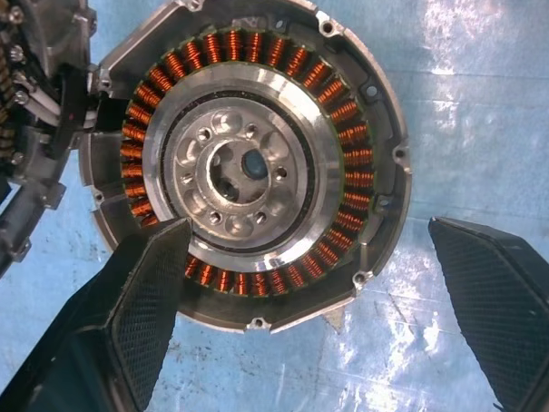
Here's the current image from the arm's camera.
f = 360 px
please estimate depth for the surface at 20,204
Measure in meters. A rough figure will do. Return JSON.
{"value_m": 0.09}
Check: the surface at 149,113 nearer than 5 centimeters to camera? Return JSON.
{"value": false}
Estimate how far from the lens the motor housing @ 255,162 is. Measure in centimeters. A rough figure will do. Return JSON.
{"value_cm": 10}
